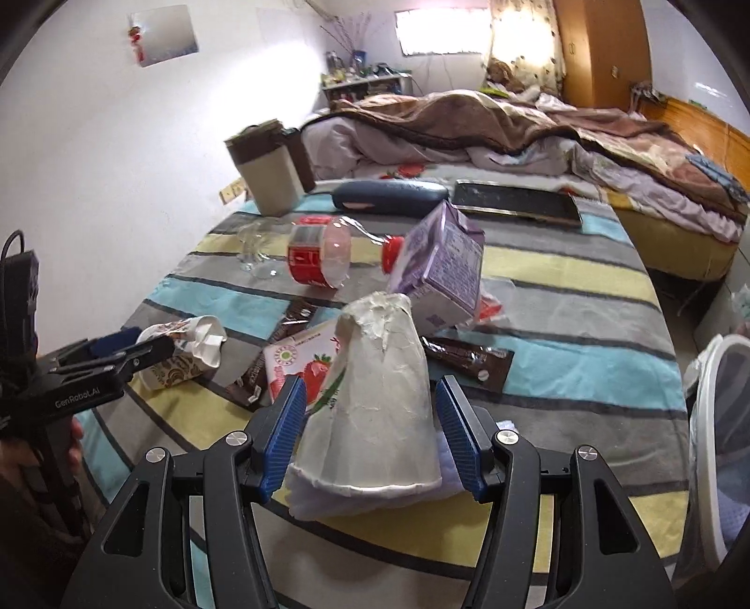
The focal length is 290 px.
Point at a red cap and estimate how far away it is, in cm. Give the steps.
Location: (392, 246)
Opposite edges: (382, 269), (396, 236)
Apparent size = √((396 - 382)² + (269 - 236)²) = 36 px
Real size ≈ 2.7 cm
Distance = focal length × real size / apparent size = 290 × 2.7 / 36 = 21.8 cm
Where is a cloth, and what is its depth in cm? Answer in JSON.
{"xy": [595, 373], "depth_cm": 14.1}
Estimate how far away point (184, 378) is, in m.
0.201
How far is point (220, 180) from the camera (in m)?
1.342
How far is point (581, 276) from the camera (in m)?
0.200
